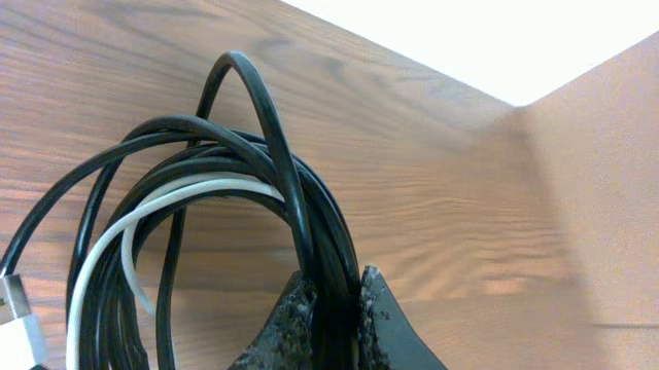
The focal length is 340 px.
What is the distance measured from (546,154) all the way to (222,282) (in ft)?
2.014

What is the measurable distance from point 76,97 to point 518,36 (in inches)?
21.18

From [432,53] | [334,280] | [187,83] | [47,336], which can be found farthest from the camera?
[432,53]

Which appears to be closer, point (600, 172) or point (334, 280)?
point (334, 280)

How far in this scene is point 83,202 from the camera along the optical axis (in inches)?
8.72

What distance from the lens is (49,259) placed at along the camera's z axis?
202mm

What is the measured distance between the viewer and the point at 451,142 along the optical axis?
1.543ft

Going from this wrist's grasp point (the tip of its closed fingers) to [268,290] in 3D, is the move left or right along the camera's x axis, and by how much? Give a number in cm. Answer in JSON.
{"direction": "left", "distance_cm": 4.6}

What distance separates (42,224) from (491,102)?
62.1 cm

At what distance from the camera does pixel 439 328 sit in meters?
0.335

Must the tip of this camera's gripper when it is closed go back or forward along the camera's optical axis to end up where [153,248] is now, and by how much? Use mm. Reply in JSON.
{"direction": "forward", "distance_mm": 138}

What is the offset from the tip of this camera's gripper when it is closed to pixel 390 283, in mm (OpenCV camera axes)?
(63, 63, 231)

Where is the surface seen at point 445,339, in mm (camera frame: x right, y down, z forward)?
(120, 158, 335)

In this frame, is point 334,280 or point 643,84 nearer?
point 334,280

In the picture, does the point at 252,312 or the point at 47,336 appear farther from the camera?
the point at 252,312

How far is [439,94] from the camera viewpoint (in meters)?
0.501

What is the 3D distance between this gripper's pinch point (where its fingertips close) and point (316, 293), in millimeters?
19

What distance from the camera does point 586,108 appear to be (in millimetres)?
586

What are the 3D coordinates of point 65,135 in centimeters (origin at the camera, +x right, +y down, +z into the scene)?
(-18.2, -3.4, 23.1)

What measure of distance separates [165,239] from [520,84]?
2.017ft

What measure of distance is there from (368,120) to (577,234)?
1.436 feet

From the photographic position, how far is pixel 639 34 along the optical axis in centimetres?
49.8

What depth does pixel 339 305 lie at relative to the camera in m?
0.082

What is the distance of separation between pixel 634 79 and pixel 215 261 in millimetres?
686

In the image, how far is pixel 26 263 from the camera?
19.6 cm

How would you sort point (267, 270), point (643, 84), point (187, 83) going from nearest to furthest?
1. point (267, 270)
2. point (187, 83)
3. point (643, 84)

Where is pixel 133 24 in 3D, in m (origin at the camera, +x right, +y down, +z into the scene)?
(-0.167, -0.138, 0.286)
